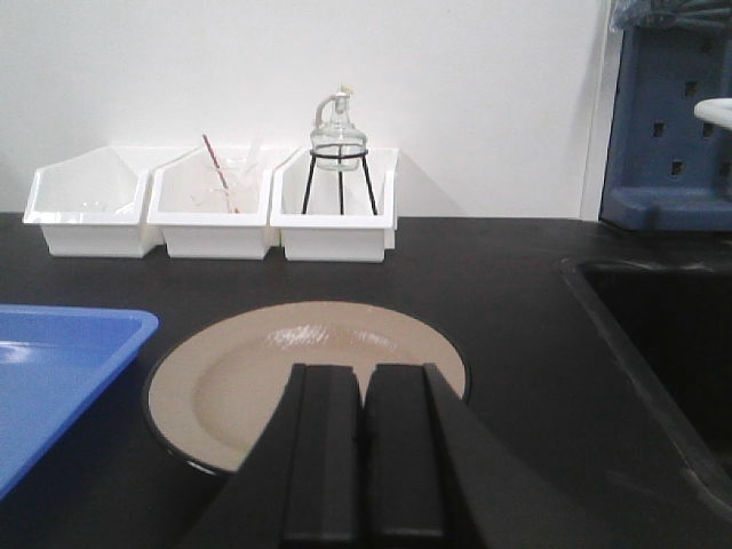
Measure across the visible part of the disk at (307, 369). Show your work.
True size ≈ 21.7 cm
Endpoints: (153, 420), (432, 328)
Size in pixels = sqrt((432 - 153)^2 + (420 - 328)^2) = 294 px
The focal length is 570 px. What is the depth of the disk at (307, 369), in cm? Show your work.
Distance = focal length * true size / size in pixels = 570 * 21.7 / 294 = 42.1 cm
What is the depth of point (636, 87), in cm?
79.1
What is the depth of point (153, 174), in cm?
73.9
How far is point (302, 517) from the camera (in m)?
0.073
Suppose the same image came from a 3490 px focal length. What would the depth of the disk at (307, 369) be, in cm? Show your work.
Distance = focal length * true size / size in pixels = 3490 * 21.7 / 294 = 257.6 cm
